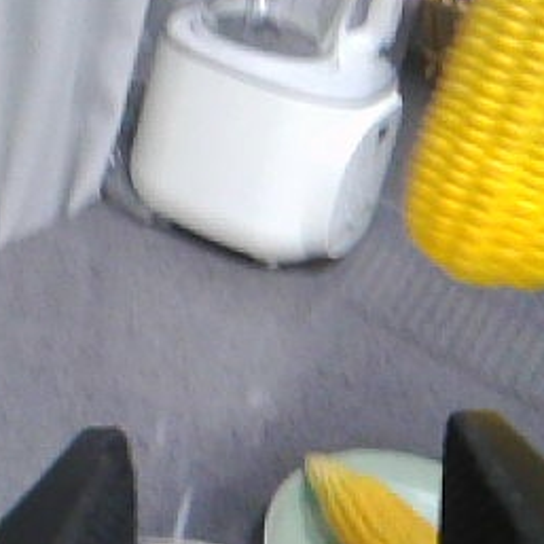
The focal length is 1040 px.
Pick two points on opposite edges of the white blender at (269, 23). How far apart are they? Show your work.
True size ≈ 20.3 cm
Edges: (177, 0), (391, 54)
Size in the image = √((391 − 177)² + (54 − 0)²) = 221 px
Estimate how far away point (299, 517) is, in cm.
62.4
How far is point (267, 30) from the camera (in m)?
0.897
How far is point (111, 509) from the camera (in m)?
0.099
